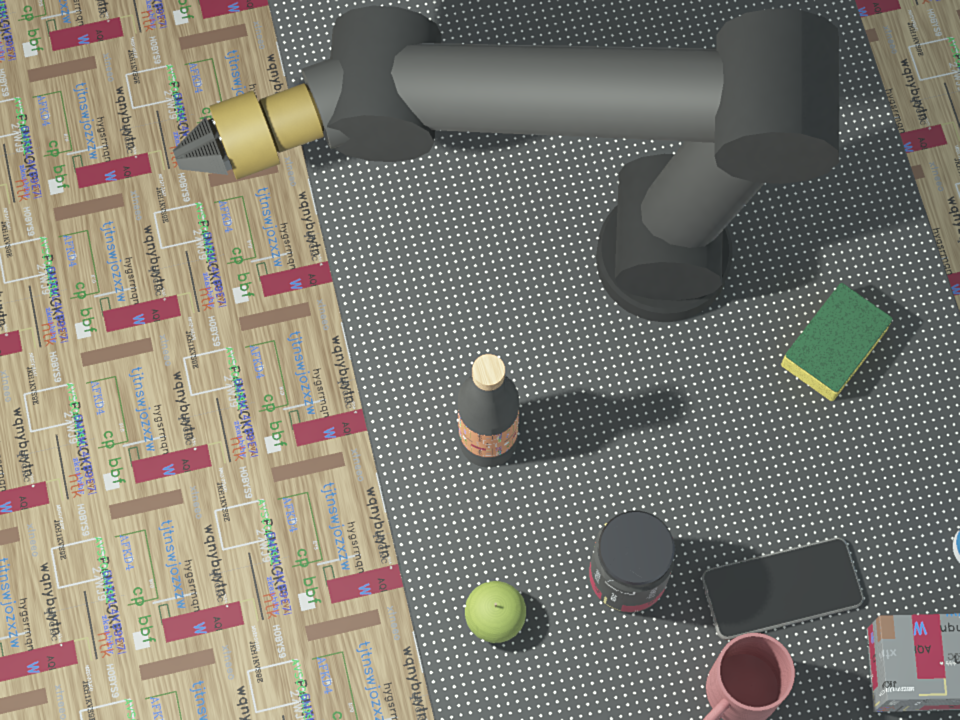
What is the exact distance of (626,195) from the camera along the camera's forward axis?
2.069 m

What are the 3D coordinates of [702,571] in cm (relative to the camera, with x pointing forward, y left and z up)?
(206.5, -22.6, -21.5)

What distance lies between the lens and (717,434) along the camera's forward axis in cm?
211.1

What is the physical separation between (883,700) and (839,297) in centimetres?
42.4

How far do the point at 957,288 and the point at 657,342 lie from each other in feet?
2.896

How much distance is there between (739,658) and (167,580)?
3.230 ft

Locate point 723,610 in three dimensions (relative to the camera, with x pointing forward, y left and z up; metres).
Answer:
(2.044, -0.245, -0.252)

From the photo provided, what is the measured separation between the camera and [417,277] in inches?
85.33

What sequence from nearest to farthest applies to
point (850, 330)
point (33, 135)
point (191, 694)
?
point (850, 330)
point (191, 694)
point (33, 135)

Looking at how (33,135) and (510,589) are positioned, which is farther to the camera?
(33,135)

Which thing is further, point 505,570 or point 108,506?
point 108,506

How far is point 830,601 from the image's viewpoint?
6.713ft

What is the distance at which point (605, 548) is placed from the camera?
6.385 ft

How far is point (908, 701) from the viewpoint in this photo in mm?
1960

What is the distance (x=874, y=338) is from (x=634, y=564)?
0.378 metres

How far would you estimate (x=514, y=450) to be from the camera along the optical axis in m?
2.101

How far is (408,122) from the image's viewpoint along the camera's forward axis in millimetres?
1951
